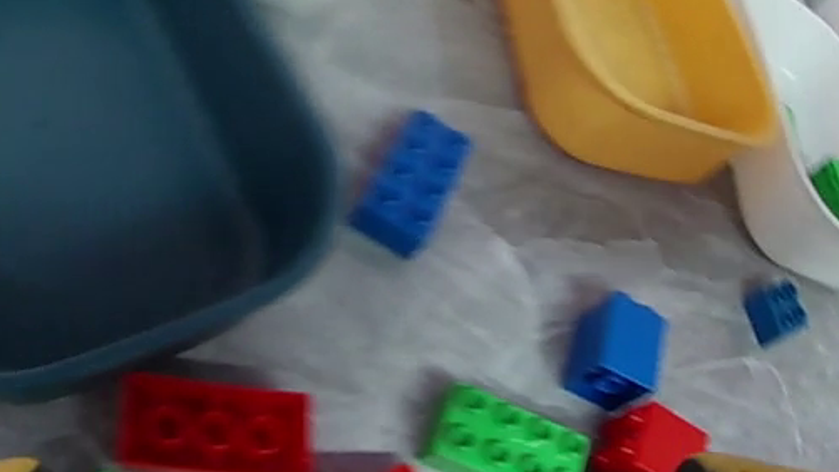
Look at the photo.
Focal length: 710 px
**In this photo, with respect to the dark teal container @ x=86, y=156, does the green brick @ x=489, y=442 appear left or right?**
right

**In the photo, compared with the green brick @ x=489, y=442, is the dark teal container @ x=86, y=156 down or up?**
up

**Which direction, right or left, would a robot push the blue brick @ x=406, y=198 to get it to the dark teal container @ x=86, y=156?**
left

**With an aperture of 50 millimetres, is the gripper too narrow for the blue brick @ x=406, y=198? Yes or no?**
No

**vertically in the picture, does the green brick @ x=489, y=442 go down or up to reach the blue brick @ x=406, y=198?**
up

